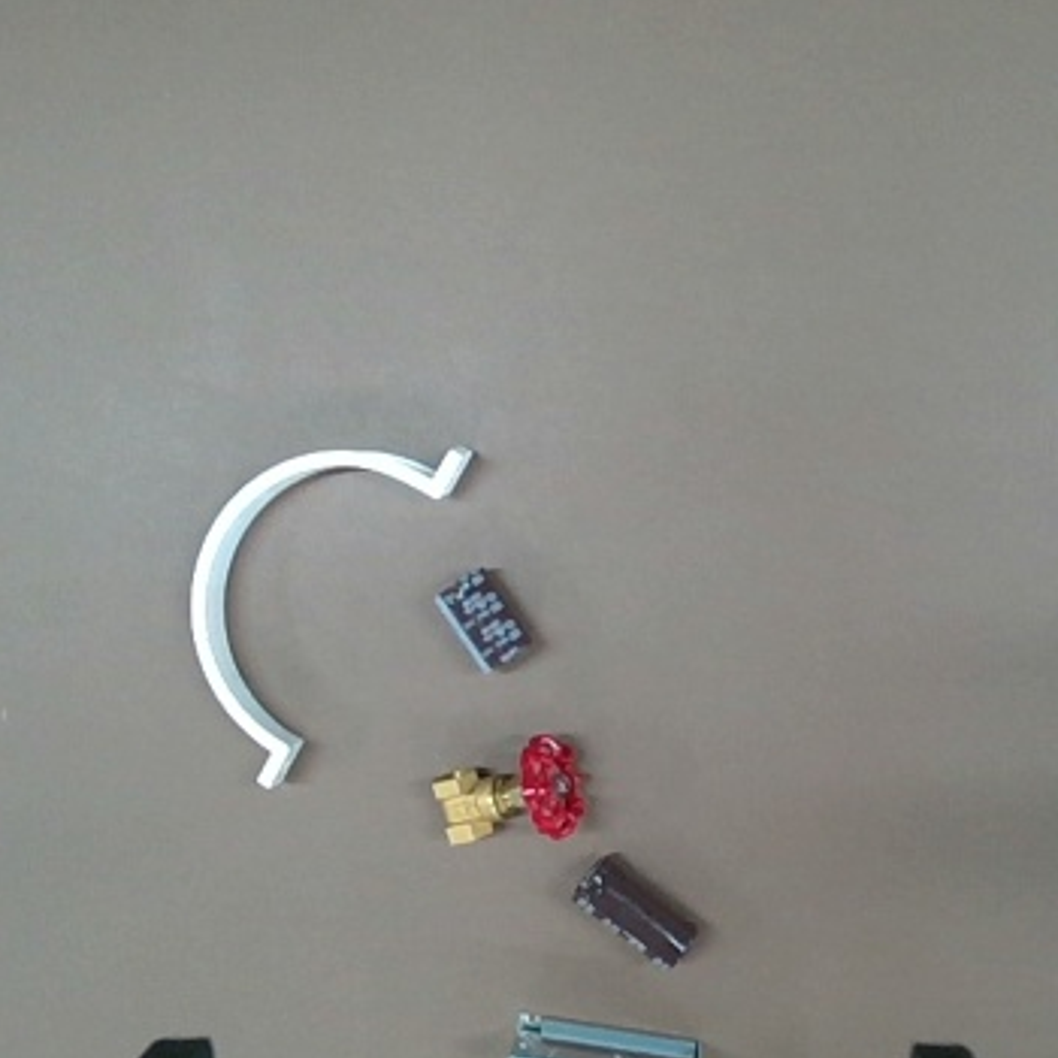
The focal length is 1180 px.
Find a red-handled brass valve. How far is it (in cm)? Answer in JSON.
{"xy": [548, 787], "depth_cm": 56.7}
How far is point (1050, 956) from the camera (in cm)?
60.9
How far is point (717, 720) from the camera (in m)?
0.60
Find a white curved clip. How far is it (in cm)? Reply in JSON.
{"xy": [427, 479], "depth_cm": 57.3}
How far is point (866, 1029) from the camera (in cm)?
62.0
